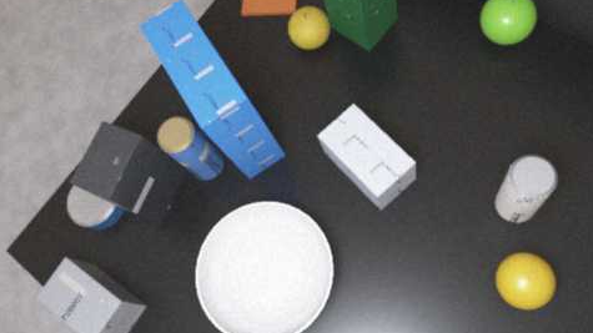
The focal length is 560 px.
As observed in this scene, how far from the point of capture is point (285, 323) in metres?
0.769

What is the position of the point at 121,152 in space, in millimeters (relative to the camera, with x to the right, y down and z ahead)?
(-229, -18, 739)

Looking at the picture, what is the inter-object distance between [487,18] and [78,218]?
0.677 metres

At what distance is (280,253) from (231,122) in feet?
0.728

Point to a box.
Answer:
(91, 302)

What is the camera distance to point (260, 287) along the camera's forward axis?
0.804 meters

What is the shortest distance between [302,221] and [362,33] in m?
0.298

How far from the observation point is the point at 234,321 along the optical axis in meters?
0.776

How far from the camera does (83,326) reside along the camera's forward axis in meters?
0.762

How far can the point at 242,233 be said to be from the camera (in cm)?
82.0

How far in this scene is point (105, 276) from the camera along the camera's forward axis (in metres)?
0.845

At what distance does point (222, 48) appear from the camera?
3.110 feet

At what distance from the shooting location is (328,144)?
77.6 cm

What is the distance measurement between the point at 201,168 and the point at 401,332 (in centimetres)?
36.0

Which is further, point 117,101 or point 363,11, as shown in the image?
point 117,101

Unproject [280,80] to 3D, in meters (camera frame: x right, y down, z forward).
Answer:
(-0.026, -0.139, 0.907)

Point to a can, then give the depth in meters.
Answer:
(190, 147), 0.762 meters
